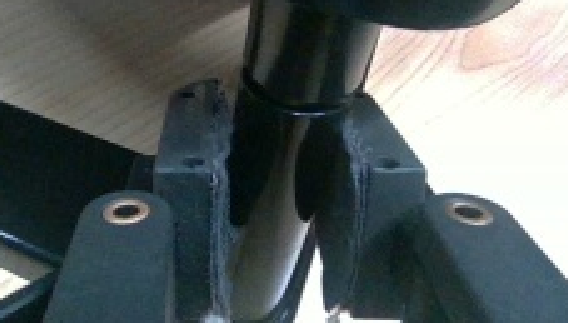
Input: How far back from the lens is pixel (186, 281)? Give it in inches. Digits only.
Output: 3.2
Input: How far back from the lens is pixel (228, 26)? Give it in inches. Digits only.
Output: 8.2
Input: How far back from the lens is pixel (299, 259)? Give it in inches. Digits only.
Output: 4.4
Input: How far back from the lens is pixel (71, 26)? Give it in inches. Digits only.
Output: 7.5
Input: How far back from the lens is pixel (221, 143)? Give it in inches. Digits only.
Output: 3.3
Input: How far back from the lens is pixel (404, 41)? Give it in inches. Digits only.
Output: 8.7
